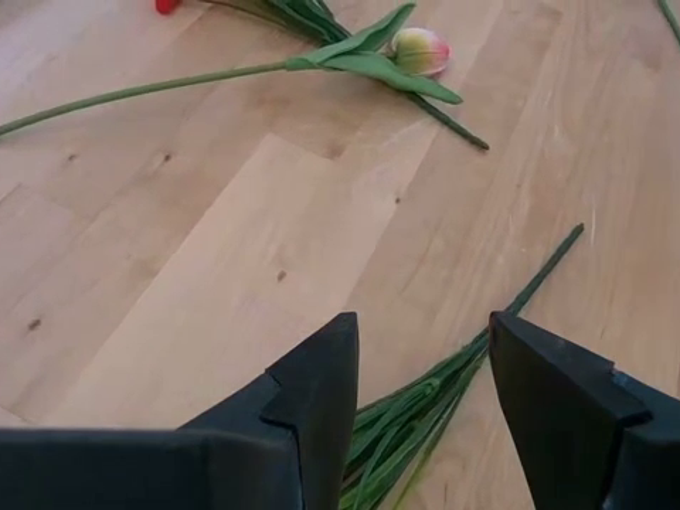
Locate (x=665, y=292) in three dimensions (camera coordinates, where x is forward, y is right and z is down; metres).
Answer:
(0.268, 0.203, 0.023)

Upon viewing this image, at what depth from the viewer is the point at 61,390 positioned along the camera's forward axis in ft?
0.719

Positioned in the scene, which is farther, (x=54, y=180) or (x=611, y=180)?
(x=611, y=180)

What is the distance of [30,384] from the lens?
0.219 meters

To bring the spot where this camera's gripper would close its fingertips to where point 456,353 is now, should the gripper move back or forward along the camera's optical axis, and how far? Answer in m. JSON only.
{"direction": "forward", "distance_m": 0.132}

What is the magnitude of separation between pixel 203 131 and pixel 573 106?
26.5cm

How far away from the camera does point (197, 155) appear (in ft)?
0.927

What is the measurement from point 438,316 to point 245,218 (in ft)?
0.398

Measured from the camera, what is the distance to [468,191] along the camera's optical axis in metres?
0.288

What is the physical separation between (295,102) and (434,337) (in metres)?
0.178

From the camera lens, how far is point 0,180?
0.865 ft

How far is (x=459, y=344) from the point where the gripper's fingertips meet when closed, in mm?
146

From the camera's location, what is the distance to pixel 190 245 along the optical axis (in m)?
0.256

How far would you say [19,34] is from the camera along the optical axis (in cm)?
31.1

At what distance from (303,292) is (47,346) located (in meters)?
0.123

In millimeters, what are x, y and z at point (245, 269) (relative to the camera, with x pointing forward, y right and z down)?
(253, -50, 8)

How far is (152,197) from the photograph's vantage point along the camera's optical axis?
267mm

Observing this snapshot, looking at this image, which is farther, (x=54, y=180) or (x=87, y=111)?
(x=87, y=111)

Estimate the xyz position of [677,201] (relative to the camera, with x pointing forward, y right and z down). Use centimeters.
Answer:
(30.1, 23.7, -3.8)

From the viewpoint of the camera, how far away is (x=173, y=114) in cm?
29.4

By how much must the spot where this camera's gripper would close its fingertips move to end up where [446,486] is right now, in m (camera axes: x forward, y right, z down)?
(0.104, 0.031, 0.090)

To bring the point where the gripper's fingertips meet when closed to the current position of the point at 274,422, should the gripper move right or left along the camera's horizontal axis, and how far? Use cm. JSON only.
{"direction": "left", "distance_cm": 2.8}

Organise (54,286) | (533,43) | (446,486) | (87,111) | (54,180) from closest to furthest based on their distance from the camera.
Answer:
(446,486) < (54,286) < (54,180) < (87,111) < (533,43)

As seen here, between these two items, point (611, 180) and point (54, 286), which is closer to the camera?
point (54, 286)

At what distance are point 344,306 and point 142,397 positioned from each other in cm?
10.6

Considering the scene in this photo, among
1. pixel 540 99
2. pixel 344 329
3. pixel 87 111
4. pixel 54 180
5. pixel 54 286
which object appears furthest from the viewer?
pixel 540 99

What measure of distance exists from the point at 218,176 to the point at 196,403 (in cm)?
12.9
